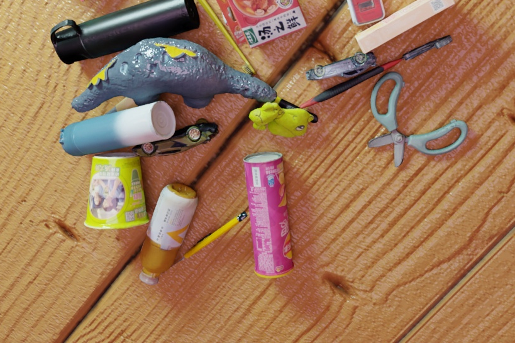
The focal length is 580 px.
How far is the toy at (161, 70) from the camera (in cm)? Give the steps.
Opposite edges: (71, 101), (276, 94)
Actual span across the view ≈ 34.3 cm
Span in the image = sqrt((276 - 71)^2 + (101 - 94)^2) = 205 px
Distance from the camera = focal length * actual span / span in the image = 580 * 34.3 / 205 = 97.0 cm
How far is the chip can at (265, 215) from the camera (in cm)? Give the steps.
Opposite edges: (262, 152), (275, 277)
Actual span across the view ≈ 22.2 cm
Span in the image = sqrt((275 - 262)^2 + (277 - 152)^2) = 126 px
Distance from the camera = focal length * actual span / span in the image = 580 * 22.2 / 126 = 102.2 cm
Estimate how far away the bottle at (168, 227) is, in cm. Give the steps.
Opposite edges: (184, 184), (147, 284)
Actual span across the view ≈ 19.3 cm
Span in the image = sqrt((184 - 147)^2 + (284 - 184)^2) = 107 px
Distance from the camera = focal length * actual span / span in the image = 580 * 19.3 / 107 = 104.6 cm
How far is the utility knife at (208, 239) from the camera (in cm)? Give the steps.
Opposite edges: (177, 261), (248, 213)
Actual span across the view ≈ 15.6 cm
Span in the image = sqrt((248 - 177)^2 + (261 - 213)^2) = 86 px
Distance from the camera = focal length * actual span / span in the image = 580 * 15.6 / 86 = 105.2 cm
